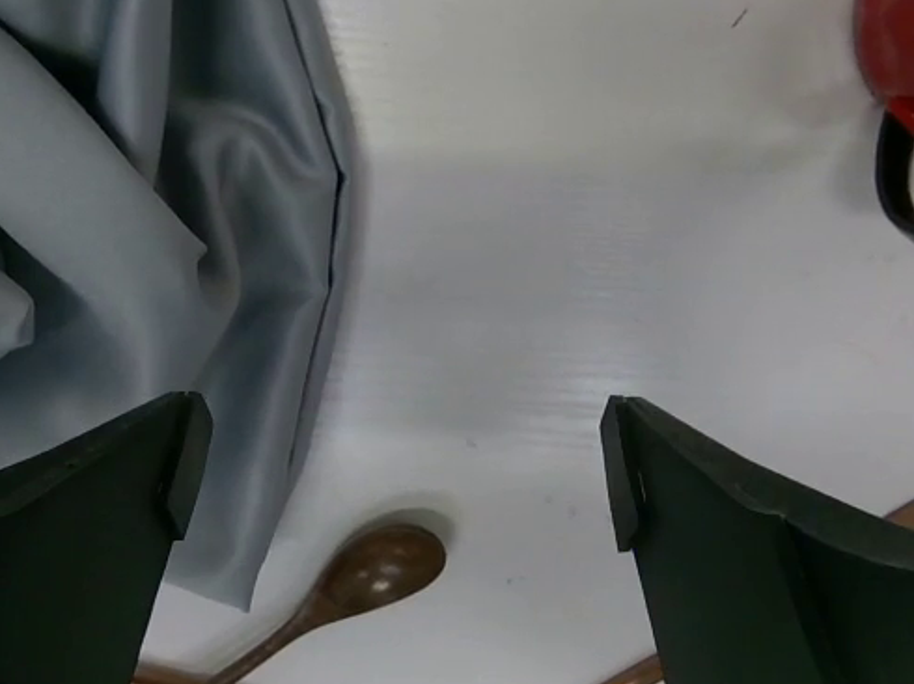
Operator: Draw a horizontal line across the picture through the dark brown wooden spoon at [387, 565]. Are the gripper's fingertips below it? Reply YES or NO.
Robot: NO
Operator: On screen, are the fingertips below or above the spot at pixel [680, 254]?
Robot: below
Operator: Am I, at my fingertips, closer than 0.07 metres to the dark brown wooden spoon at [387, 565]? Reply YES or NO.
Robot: NO
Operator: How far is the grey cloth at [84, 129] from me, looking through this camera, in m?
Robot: 0.169
